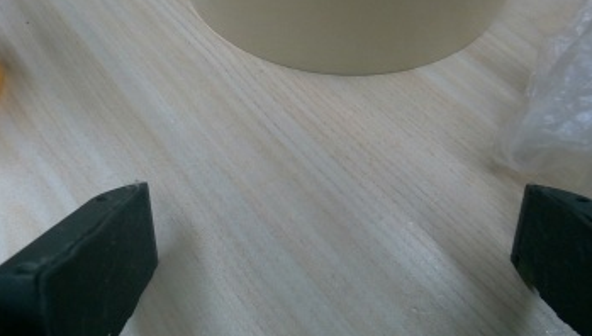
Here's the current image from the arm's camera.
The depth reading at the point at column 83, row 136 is 11.6 cm.
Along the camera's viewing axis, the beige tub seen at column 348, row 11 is 10.0 cm out.
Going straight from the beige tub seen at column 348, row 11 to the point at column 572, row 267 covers 7.9 cm.
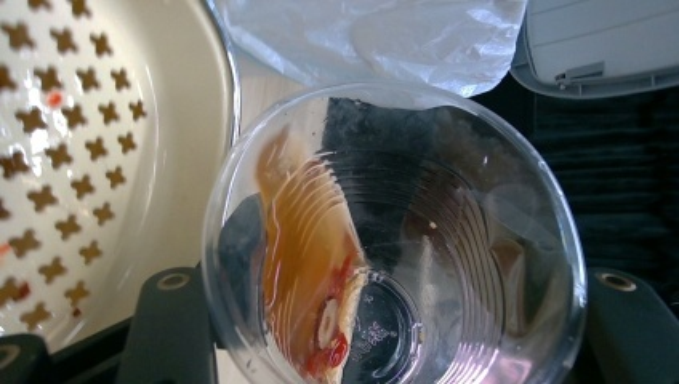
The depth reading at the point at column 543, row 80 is 29.4 cm.
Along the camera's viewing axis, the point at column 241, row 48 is 24.0 cm out.
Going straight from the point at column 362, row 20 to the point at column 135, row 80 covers 13.1 cm.
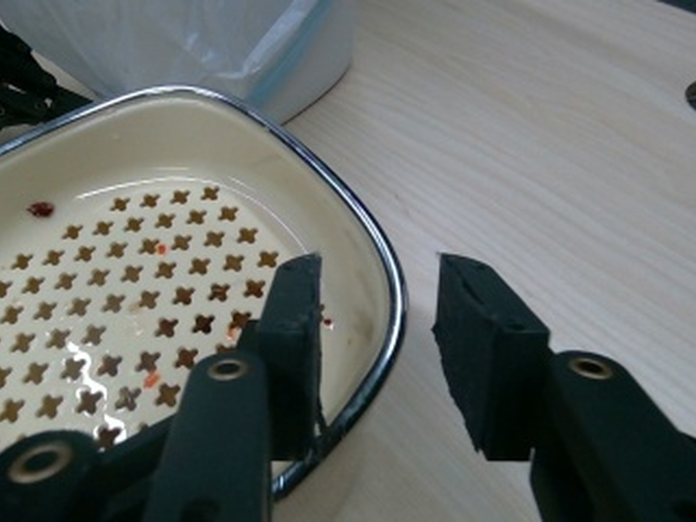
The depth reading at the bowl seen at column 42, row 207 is 16.4 cm.
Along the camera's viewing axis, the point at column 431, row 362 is 23.7 cm out.
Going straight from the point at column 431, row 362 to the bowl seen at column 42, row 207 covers 18.0 cm.
